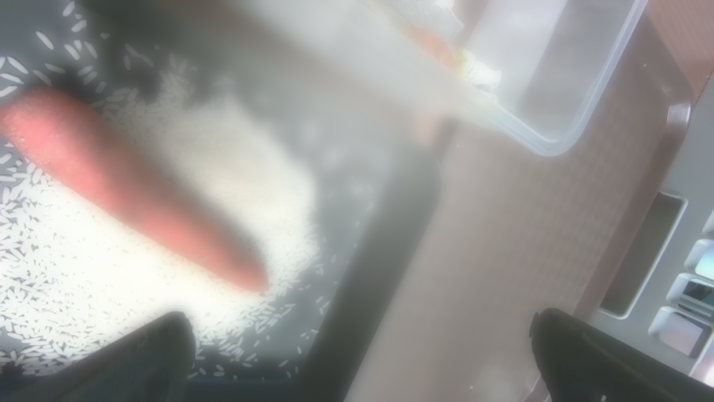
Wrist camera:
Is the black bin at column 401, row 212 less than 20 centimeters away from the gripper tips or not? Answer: Yes.
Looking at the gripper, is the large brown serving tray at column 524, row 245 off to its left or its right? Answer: right
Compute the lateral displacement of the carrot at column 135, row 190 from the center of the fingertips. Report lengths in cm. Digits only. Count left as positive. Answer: +8.8
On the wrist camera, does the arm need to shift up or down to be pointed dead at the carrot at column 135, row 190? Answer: up
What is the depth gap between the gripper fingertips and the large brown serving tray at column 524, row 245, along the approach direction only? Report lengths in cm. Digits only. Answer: 20.2
